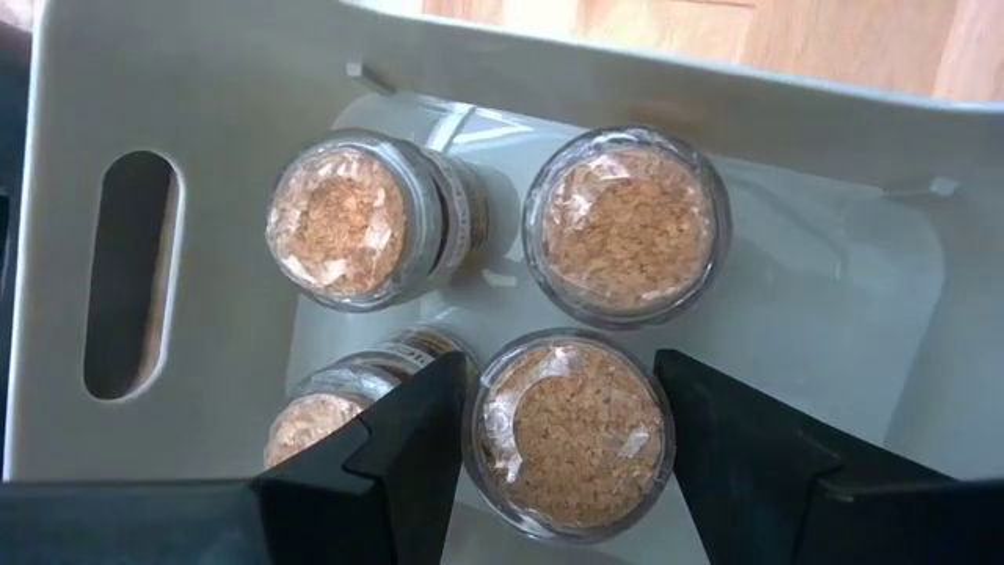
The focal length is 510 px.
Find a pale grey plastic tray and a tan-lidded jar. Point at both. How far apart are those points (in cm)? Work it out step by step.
Pale grey plastic tray: at (849, 316), depth: about 13.7 cm
Tan-lidded jar: at (378, 212), depth: about 9.4 cm
Offset in the image plane: about 11.9 cm
Depth offset = 13.7 - 9.4 = 4.3 cm
Straight-line distance = sqrt(offset in the image plane^2 + depth offset^2) = sqrt(11.9^2 + 4.3^2) = 12.7 cm
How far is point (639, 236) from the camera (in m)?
0.09
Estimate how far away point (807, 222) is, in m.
0.14
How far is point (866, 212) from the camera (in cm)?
13.5
